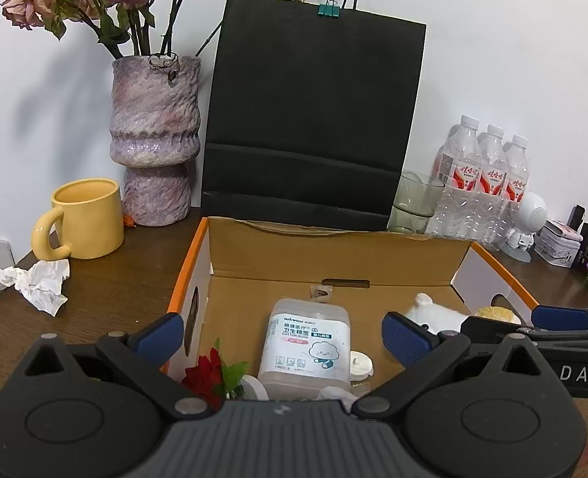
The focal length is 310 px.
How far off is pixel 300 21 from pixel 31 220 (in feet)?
2.24

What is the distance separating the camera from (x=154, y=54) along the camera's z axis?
0.30 metres

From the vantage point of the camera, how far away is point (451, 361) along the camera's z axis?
0.08 metres

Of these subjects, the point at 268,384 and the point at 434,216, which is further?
the point at 434,216

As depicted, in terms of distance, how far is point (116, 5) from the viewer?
0.29 metres

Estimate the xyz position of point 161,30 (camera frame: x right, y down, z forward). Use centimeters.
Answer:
(-21.1, -33.7, 38.7)

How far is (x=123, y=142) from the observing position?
13.84 inches

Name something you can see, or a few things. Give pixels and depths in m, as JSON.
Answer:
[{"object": "cotton-swab tub", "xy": [305, 347], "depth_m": 0.212}, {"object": "small white cap", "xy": [360, 365], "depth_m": 0.243}, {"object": "tabletop", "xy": [118, 283], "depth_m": 0.302}, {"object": "yellow mug", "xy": [85, 217], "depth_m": 0.304}, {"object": "red flower", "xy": [206, 374], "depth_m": 0.164}, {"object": "crumpled tissue", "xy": [32, 283], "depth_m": 0.244}]

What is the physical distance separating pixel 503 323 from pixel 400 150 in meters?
0.28

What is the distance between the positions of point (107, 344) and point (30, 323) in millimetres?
252

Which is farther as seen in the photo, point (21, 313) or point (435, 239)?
point (435, 239)

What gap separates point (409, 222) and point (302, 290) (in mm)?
241

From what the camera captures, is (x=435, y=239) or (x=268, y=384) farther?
(x=435, y=239)

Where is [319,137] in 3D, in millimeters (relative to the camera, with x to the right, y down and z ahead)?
(32, -126, 374)

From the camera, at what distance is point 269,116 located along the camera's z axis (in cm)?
36.2

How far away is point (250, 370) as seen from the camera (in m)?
0.24

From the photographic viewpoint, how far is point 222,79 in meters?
0.34

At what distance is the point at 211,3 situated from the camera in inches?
14.53
